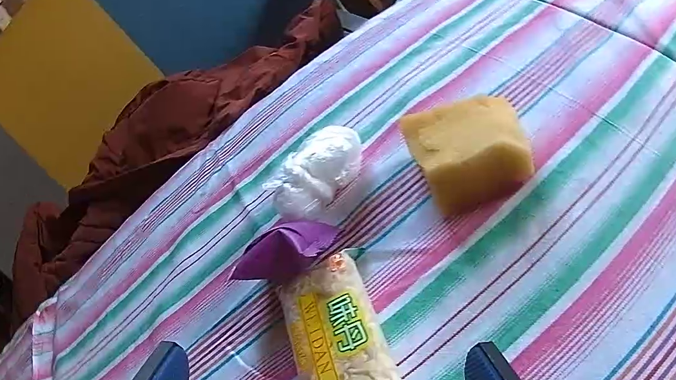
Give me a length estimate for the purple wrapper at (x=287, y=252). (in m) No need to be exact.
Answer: 0.06 meters end to end.
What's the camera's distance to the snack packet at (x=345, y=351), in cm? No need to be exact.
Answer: The depth is 19 centimeters.
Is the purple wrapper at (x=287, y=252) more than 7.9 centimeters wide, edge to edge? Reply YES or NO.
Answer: NO.
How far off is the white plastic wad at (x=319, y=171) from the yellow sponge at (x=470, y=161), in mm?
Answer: Just about 96 millimeters.
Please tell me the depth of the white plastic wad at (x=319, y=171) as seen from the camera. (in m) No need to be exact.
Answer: Close to 0.25 meters.
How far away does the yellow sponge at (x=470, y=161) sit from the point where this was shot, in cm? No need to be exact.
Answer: The camera is 20 centimeters from the yellow sponge at (x=470, y=161).
